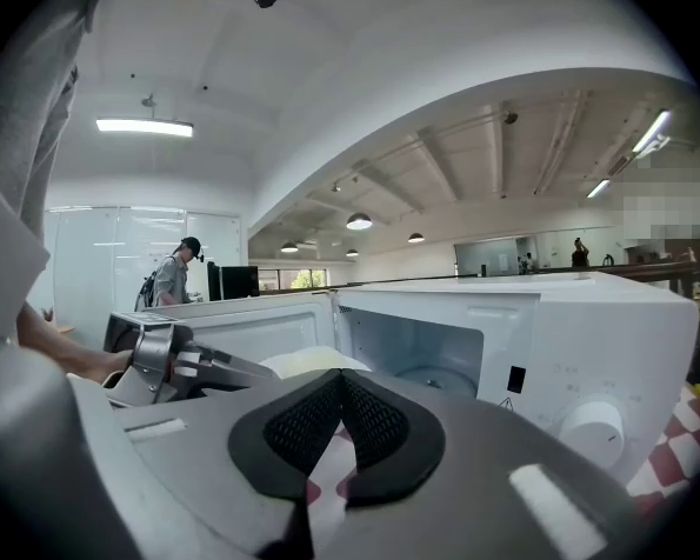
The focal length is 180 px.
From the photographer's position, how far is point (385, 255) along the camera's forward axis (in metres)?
5.982

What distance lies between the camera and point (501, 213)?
3.939 meters

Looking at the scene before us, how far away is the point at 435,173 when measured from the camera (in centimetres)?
376.9

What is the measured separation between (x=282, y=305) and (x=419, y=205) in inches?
226.11

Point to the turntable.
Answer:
[437,382]

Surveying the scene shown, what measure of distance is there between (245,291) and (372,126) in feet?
5.854

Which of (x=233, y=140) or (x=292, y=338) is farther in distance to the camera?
(x=233, y=140)

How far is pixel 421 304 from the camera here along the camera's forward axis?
0.187 metres

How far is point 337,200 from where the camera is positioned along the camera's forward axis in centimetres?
442.7

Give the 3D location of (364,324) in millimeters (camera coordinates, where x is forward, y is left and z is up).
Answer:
(417, -34, -105)

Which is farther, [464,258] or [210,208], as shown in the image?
[464,258]

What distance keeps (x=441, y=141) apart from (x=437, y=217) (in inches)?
99.96

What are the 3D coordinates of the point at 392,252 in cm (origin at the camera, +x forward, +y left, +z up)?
(581.0, -141.4, 91.8)

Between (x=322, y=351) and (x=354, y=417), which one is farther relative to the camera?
(x=322, y=351)

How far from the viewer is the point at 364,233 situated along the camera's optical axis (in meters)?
5.947

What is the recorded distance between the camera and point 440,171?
3636 mm

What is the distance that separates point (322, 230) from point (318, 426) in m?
5.361

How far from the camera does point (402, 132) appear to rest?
3.707ft
